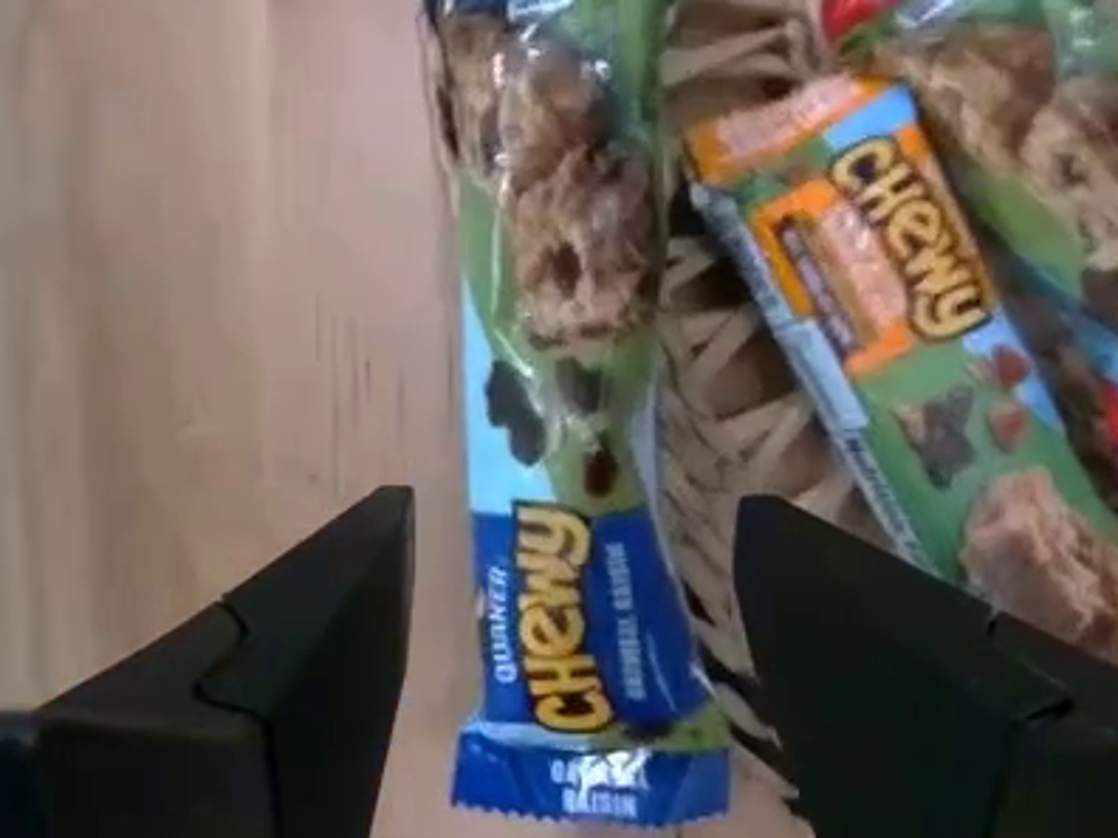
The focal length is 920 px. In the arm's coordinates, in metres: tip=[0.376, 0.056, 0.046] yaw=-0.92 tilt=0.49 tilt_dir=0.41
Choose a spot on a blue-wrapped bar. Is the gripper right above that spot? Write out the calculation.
Blue-wrapped bar: at (563, 402)
Going straight down, the gripper lands at: (564, 533)
Offset right in the picture ≈ 0.000 m
Offset up in the picture ≈ 0.019 m
Picture right, in the arm's axes = (cos(yaw), sin(yaw)) = (cos(-0.92), sin(-0.92)) = (0.606, -0.796)
Picture up, in the arm's axes = (-sin(yaw), cos(yaw)) = (0.796, 0.606)
Move = offset right · picture right + offset up · picture up = 0.000 · (0.606, -0.796) + 0.019 · (0.796, 0.606) = (0.015, 0.012) m
Goal = tip + move = (0.376, 0.056) + (0.015, 0.012) = (0.391, 0.068) m
Length of the move = √(0.015² + 0.012²) = 0.019 m
Lined up (within 0.02 m)? 0.019 < 0.02, so yes
